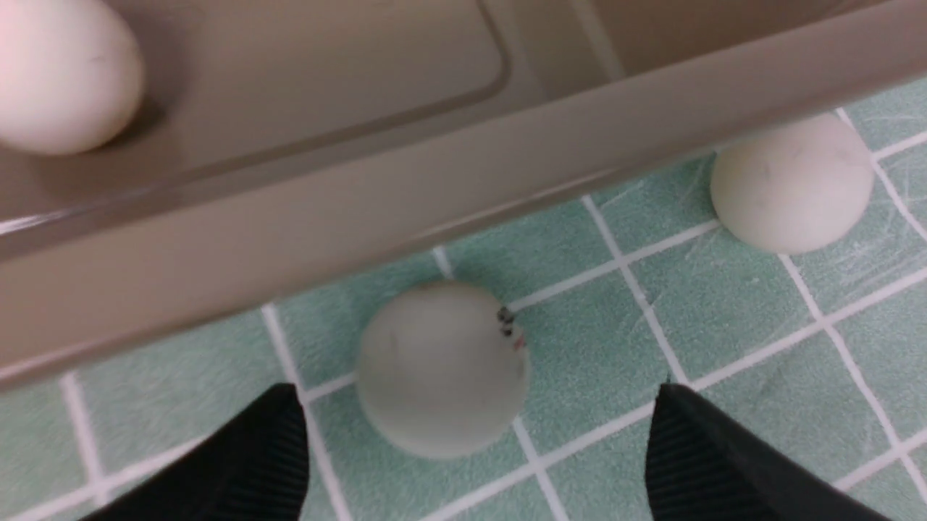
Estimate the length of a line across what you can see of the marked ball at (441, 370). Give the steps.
Physical size ≈ 3.9 cm
Edge pixels: (407, 290), (476, 452)
Apparent size = √((476 − 407)² + (452 − 290)²) = 176 px
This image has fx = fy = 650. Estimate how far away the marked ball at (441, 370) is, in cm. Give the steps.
Distance from the camera = focal length × physical size / apparent size = 650 × 3.9 / 176 = 14.4 cm
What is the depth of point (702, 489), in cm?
9.6
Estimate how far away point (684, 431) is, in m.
0.10
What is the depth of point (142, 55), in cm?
18.7
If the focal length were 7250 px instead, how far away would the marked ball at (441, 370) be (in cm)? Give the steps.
Distance from the camera = focal length × physical size / apparent size = 7250 × 3.9 / 176 = 160.7 cm
